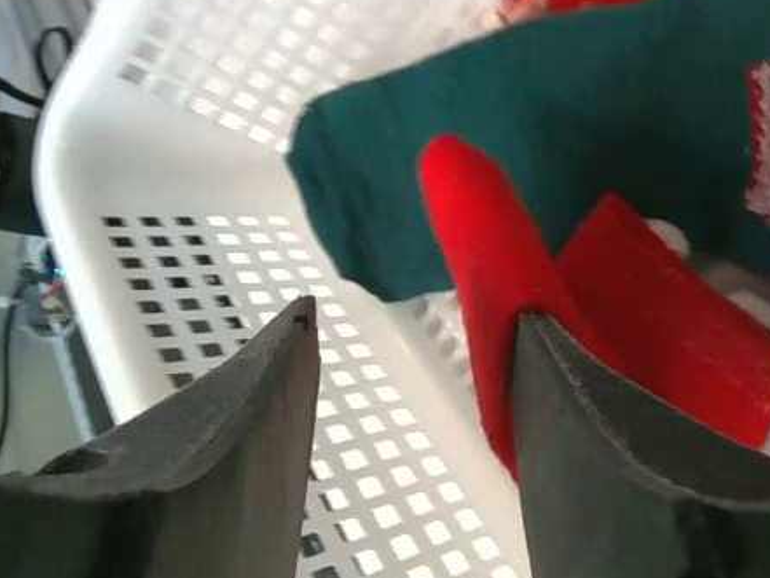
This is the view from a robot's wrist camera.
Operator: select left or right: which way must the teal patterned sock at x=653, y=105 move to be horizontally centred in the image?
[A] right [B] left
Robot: [B]
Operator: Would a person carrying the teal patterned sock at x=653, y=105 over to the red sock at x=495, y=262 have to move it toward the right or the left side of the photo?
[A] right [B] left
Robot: [B]
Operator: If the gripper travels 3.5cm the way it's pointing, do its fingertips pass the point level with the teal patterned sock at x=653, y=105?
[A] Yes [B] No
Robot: [B]
